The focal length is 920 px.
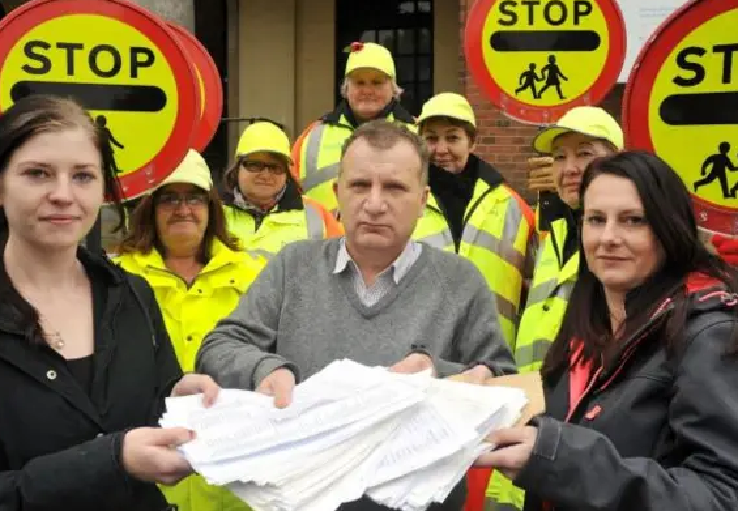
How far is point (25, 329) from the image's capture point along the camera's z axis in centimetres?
197

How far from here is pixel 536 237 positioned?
455 cm

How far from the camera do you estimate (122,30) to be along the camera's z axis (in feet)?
10.9

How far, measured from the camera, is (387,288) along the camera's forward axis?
2394 millimetres

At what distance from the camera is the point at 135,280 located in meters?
2.34

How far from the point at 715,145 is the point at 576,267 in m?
0.77

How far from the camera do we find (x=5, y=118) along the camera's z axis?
6.84ft

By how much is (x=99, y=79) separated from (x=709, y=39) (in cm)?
212

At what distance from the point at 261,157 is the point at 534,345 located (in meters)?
1.78

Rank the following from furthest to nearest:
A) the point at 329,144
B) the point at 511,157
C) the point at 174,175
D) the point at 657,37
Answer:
the point at 511,157, the point at 329,144, the point at 174,175, the point at 657,37

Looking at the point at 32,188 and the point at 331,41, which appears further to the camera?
the point at 331,41

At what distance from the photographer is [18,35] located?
3266 millimetres

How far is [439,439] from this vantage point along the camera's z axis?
1758 mm

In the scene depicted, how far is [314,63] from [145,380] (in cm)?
1113

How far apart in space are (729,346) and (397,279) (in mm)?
861

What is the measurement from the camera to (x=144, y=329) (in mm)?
2220

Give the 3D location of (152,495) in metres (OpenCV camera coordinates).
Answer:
(-0.50, 0.56, 2.13)

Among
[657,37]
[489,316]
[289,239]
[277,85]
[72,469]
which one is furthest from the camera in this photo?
[277,85]

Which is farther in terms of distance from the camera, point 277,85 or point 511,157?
point 277,85

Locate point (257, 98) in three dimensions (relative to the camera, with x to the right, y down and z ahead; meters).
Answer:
(-1.54, -2.18, 12.84)

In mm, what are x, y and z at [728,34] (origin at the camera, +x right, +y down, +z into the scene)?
(1192, -733, 3081)

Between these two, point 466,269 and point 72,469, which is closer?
point 72,469

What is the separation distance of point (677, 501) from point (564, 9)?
3.74 m
